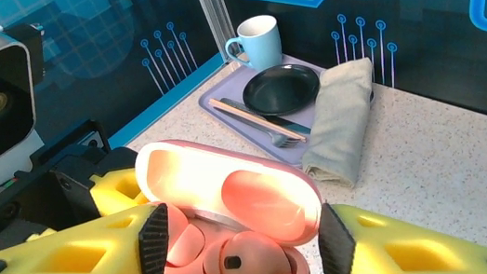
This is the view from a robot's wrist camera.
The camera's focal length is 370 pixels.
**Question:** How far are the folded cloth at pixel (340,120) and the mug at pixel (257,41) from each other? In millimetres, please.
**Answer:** 241mm

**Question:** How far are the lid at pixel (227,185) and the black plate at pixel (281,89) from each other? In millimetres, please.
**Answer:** 622mm

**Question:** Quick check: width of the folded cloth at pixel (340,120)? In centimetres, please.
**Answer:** 8.9cm

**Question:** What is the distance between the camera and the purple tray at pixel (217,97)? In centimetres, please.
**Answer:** 77.1cm

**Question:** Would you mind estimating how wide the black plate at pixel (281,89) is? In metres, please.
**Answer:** 0.147m

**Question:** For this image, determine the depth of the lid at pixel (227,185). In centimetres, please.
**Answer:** 10.5cm

